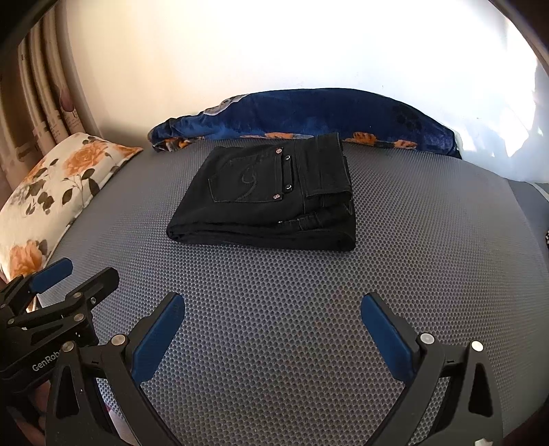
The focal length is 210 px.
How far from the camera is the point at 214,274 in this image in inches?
9.92

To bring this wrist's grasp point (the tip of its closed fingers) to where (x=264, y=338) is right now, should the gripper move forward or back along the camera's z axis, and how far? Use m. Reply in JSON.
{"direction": "forward", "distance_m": 0.063}

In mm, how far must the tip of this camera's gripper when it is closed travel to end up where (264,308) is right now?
98

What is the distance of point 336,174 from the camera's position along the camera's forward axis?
26.7cm

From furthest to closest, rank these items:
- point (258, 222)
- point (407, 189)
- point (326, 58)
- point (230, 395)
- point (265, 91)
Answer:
point (265, 91) → point (326, 58) → point (407, 189) → point (258, 222) → point (230, 395)

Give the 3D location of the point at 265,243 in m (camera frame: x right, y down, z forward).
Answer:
(-0.009, 0.013, 0.263)

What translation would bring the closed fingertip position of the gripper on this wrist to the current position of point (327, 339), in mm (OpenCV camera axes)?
(52, 67, 55)

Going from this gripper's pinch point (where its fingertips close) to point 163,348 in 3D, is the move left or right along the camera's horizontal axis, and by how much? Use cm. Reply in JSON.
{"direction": "left", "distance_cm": 5.1}

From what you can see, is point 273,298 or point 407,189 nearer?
point 273,298

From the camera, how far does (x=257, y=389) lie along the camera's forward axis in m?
0.158

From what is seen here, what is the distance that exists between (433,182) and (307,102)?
11.97 inches

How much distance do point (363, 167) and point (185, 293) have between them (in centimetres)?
35.9

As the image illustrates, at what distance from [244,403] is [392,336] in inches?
6.24

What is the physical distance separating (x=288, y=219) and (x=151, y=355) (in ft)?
0.694

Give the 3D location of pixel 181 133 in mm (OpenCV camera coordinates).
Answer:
(-251, -274, 498)

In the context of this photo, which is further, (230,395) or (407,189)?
(407,189)

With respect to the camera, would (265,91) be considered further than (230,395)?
Yes

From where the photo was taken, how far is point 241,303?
0.221 meters

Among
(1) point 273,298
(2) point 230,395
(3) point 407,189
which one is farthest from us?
(3) point 407,189

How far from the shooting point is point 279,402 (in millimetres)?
148

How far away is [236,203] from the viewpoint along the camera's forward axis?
0.948 ft

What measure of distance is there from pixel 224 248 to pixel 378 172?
29.9 centimetres

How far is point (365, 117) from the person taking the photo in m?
0.365

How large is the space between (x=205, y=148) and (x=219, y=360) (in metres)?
0.481

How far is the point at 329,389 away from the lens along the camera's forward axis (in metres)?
0.151

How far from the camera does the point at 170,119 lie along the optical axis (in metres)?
0.505

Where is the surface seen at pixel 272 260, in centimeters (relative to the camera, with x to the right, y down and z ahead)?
(0.0, 3.2, 25.4)
